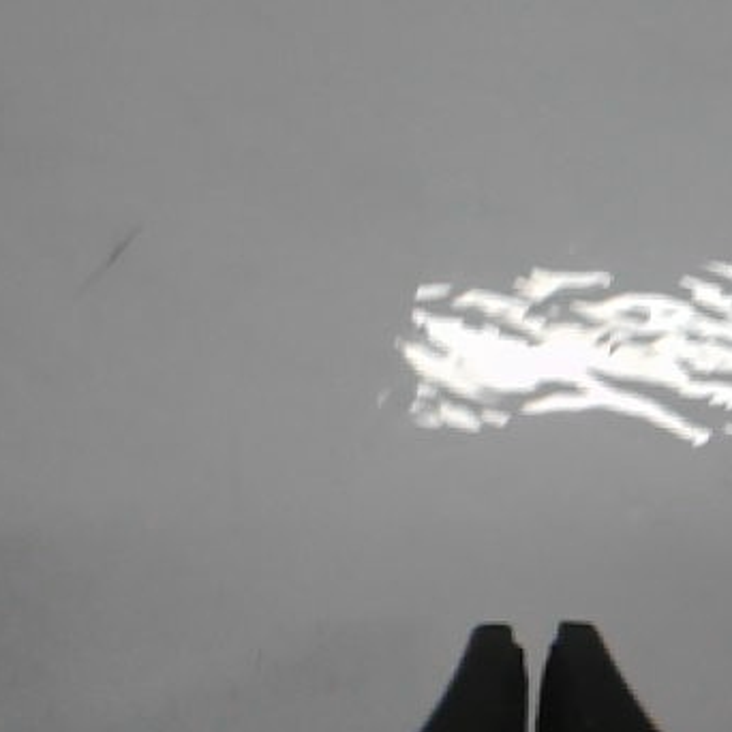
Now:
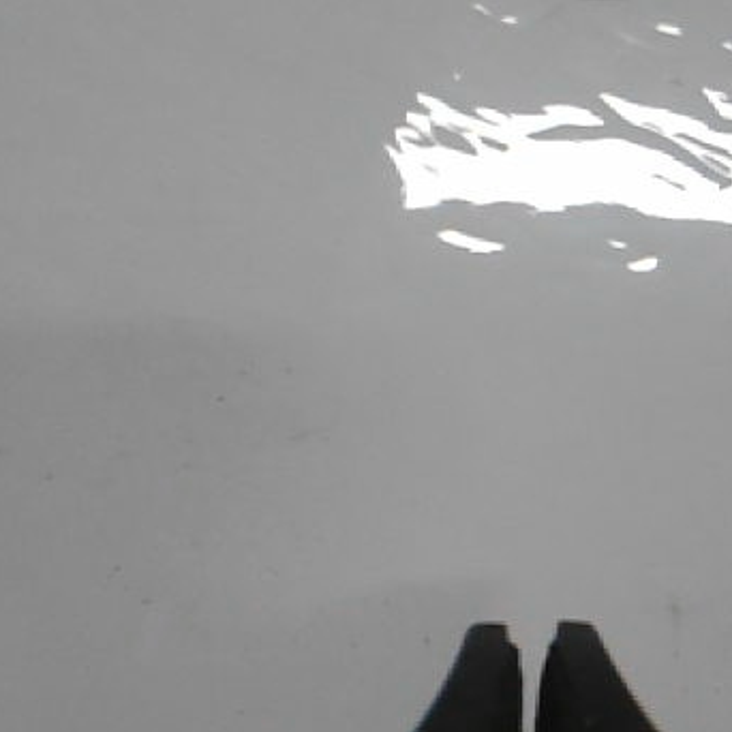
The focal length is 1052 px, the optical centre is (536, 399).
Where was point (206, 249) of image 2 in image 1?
[224, 525]
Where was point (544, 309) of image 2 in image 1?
[530, 559]
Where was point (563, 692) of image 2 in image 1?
on the gripper
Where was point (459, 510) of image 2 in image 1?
out of view
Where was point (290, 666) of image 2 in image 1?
out of view
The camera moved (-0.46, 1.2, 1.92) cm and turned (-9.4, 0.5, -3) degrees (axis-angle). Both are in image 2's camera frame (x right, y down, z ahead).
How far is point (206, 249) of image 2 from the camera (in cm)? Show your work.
Same point in image 1: (224, 525)
Lens distortion: small
Without the rotation = (224, 525) rotated by (9.4, -0.5, 3) degrees = (214, 335)
Shift in y = 335 - 249 = 86 px
Pixels from centre = 335 - 399 = -64 px
Depth = (focal length * move down - pixels from centre * move ahead) / shift = (1052 * 1.2 - (-64) * 1.92) / 86 = (1262.4 - (-122.88)) / 86 = 1385.28 / 86 = 16.1 cm
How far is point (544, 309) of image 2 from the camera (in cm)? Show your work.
Same point in image 1: (530, 559)
Lens distortion: small
Without the rotation = (530, 559) rotated by (9.4, -0.5, 3) degrees = (517, 385)
Shift in y = 385 - 309 = 76 px
Pixels from centre = 385 - 399 = -14 px
Depth = (focal length * move down - pixels from centre * move ahead) / shift = (1052 * 1.2 - (-14) * 1.92) / 76 = (1262.4 - (-26.88)) / 76 = 1289.28 / 76 = 17.0 cm
